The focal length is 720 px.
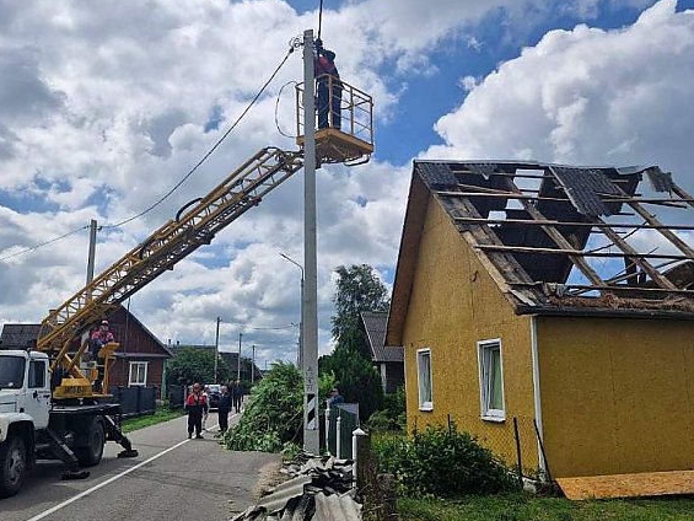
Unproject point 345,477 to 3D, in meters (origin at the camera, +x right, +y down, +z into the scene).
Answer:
(-0.02, 3.02, 10.05)

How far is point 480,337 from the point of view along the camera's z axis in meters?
12.6

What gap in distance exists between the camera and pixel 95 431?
1502 centimetres

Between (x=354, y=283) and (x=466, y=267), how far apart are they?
173 feet

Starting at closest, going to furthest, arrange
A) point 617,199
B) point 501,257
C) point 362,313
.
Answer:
point 501,257 < point 617,199 < point 362,313

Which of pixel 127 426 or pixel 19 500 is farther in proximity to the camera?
pixel 127 426

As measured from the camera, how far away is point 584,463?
10.4 m

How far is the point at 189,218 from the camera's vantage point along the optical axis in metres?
17.8

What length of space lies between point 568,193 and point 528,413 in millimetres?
5167

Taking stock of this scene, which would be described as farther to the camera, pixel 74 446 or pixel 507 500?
pixel 74 446

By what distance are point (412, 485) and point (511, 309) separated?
307 cm

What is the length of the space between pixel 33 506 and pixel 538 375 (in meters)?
7.56

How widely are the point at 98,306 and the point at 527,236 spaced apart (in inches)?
401

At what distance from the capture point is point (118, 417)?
55.0 feet

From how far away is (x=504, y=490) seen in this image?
10.4 meters

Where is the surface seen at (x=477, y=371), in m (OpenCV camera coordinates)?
(2.27, 1.95, 12.78)

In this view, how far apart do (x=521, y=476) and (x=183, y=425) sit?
20176 mm

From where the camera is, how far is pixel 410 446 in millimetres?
10687

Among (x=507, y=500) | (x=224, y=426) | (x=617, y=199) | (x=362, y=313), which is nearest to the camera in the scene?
(x=507, y=500)

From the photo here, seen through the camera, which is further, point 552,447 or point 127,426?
point 127,426

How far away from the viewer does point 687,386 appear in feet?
36.1

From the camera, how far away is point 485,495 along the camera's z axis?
1013 centimetres

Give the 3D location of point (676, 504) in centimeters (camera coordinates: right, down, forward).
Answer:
(409, 304, 923)
